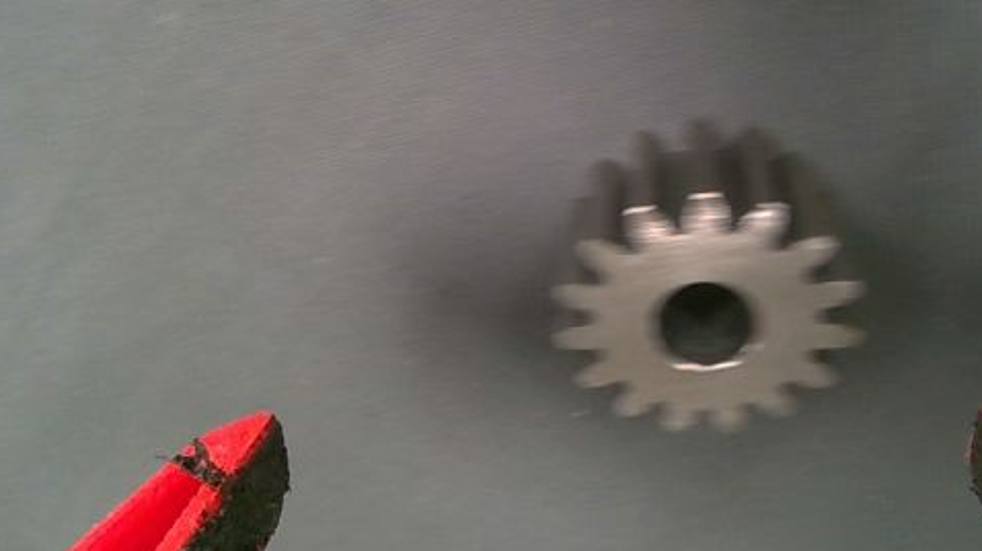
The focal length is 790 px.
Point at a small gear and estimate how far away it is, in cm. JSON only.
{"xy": [726, 243], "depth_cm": 10.6}
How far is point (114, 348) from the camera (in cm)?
16.0
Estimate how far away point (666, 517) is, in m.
0.171
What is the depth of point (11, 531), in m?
0.195
